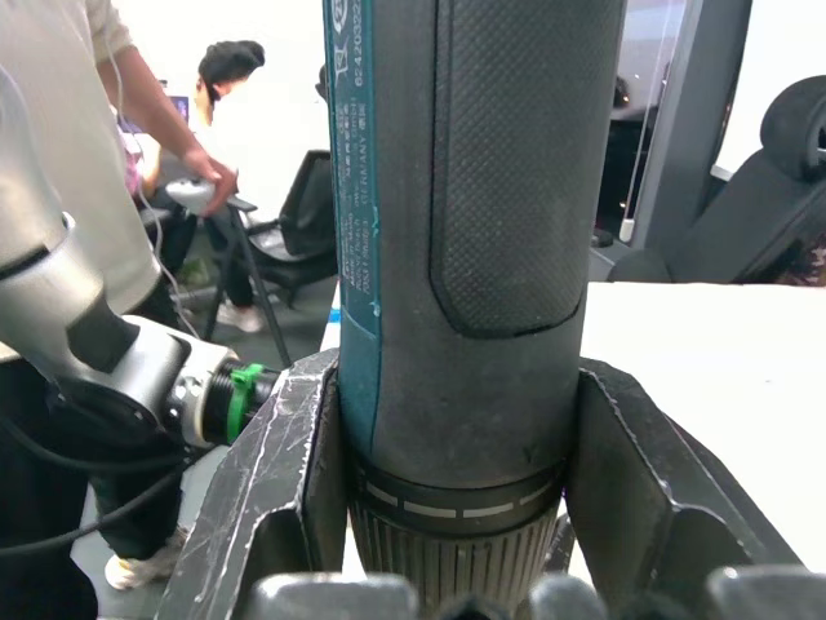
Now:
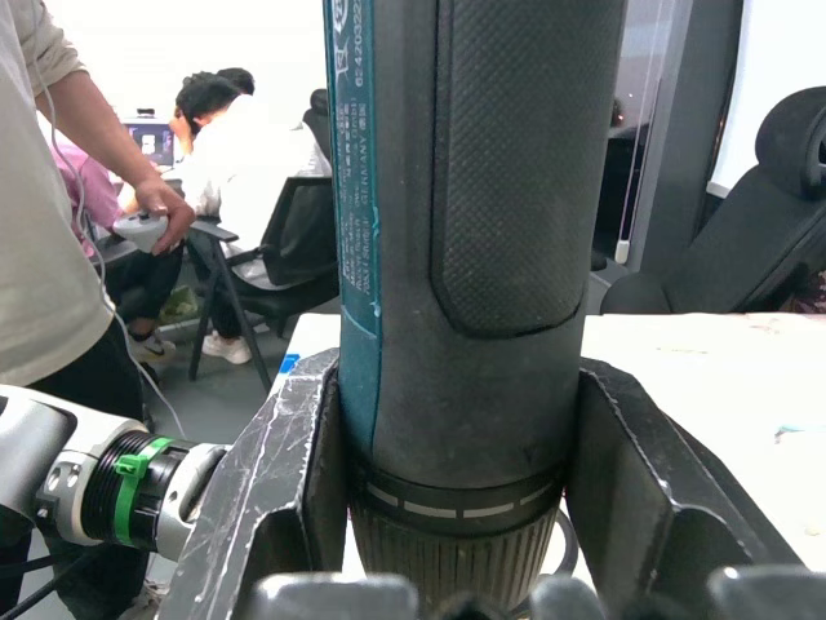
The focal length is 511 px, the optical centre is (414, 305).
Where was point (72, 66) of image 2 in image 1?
[125, 41]
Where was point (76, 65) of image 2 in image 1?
[128, 40]
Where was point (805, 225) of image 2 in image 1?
[802, 204]
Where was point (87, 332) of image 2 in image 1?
[136, 288]
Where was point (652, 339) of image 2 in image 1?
[658, 303]
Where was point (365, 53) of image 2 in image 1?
on the gripper
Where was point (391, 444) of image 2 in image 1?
on the gripper
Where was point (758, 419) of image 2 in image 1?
[750, 370]
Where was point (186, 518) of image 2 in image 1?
hidden
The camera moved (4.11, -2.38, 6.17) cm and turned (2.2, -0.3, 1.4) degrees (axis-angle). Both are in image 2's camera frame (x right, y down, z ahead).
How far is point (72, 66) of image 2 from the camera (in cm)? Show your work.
In image 1: (125, 41)
Lens distortion: small
Without the rotation = (125, 41) rotated by (-2.2, 0.3, -1.4) degrees = (128, 73)
Disparity in x = 128 - 72 = 56 px
Pixels from centre = 128 - 414 = -286 px
Depth = (focal length * move right - pixels from centre * move ahead) / disparity = (511 * 4.11 - (-286) * 6.17) / 56 = (2100.21 - (-1764.62)) / 56 = 3864.83 / 56 = 69.0 cm
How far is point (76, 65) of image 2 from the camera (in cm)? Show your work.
In image 1: (128, 40)
Lens distortion: small
Without the rotation = (128, 40) rotated by (-2.2, 0.3, -1.4) degrees = (131, 72)
Disparity in x = 131 - 76 = 55 px
Pixels from centre = 131 - 414 = -283 px
Depth = (focal length * move right - pixels from centre * move ahead) / disparity = (511 * 4.11 - (-283) * 6.17) / 55 = (2100.21 - (-1746.11)) / 55 = 3846.32 / 55 = 69.9 cm
